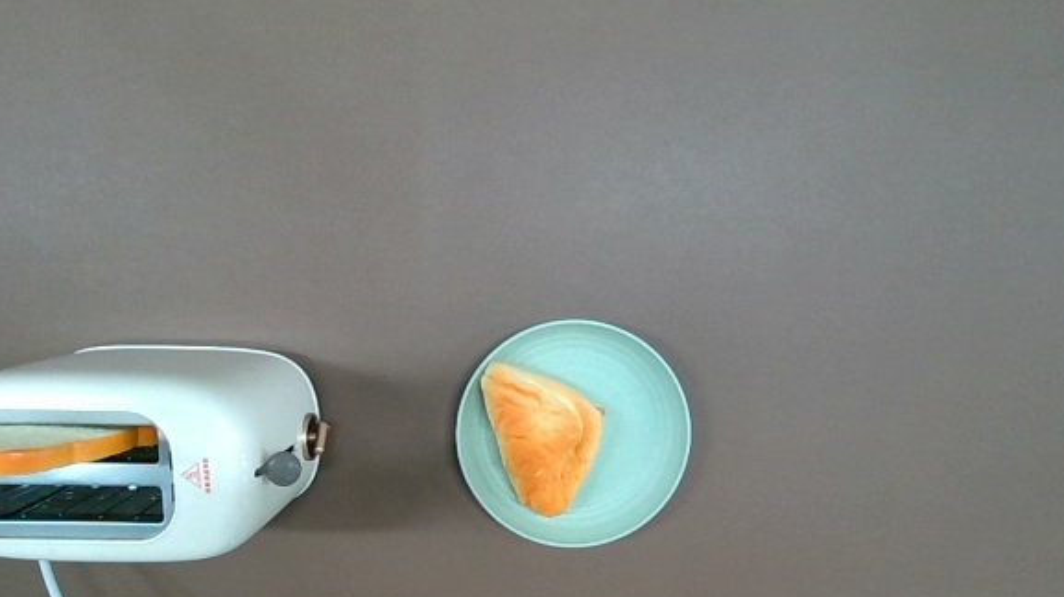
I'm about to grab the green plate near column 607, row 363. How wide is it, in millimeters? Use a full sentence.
The width of the green plate near column 607, row 363 is 199 millimeters.
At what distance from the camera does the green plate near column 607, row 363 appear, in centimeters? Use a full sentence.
In camera coordinates, the green plate near column 607, row 363 has a depth of 60.3 centimeters.
